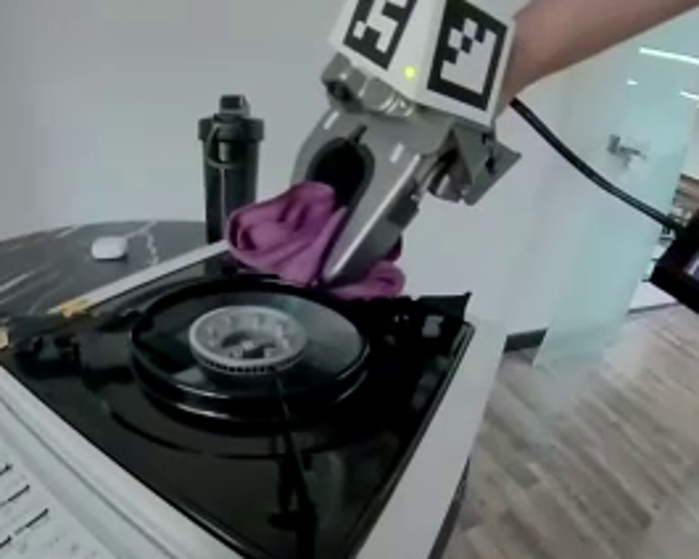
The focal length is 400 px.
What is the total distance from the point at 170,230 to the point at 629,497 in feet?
5.753

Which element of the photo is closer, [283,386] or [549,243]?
[283,386]

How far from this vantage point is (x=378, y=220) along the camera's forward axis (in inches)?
9.93

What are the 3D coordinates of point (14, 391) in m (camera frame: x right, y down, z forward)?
(-0.158, 0.046, 0.142)

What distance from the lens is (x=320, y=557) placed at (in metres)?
0.102

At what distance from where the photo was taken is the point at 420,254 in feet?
4.618

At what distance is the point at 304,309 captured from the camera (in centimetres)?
25.5

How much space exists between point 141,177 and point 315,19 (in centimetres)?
57.1

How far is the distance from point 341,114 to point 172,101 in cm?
76.1

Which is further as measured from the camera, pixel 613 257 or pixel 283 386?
pixel 613 257

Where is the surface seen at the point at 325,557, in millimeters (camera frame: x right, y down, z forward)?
(-5, 84, 102)

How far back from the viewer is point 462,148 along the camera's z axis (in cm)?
24.2

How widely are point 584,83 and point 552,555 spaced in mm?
1627

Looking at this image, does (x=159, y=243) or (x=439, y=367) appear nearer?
(x=439, y=367)

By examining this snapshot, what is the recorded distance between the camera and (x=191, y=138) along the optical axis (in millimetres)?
912

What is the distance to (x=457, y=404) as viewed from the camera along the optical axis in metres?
0.189

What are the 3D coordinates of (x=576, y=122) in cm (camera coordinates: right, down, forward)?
(86.7, -62.2, 148.8)

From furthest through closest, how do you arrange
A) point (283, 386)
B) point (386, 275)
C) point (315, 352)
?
point (386, 275)
point (315, 352)
point (283, 386)

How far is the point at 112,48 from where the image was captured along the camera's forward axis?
755 mm

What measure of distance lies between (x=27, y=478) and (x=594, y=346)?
8.845ft

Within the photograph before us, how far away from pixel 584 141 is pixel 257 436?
1.818m

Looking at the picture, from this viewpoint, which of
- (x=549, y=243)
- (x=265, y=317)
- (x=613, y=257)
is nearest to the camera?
(x=265, y=317)

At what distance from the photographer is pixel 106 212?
2.843ft
